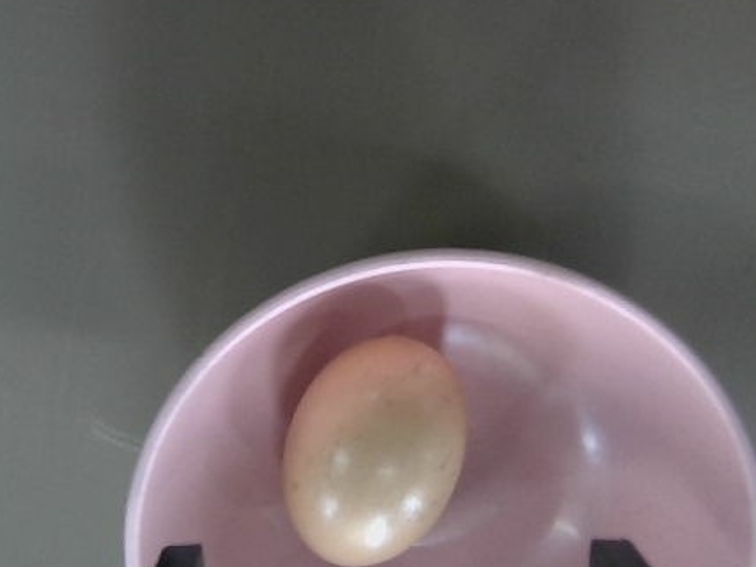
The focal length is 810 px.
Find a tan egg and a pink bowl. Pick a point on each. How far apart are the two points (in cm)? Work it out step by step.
Tan egg: at (375, 452), depth ≈ 18.9 cm
Pink bowl: at (641, 426), depth ≈ 18.9 cm
Difference across the image ≈ 6.2 cm
Depth difference = 18.9 - 18.9 = 0.0 cm
Straight-line distance = sqrt(difference across the image^2 + depth difference^2) = sqrt(6.2^2 + 0.0^2) = 6.2 cm
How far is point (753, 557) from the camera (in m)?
0.167
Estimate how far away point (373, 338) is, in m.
0.201
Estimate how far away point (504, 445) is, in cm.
21.3
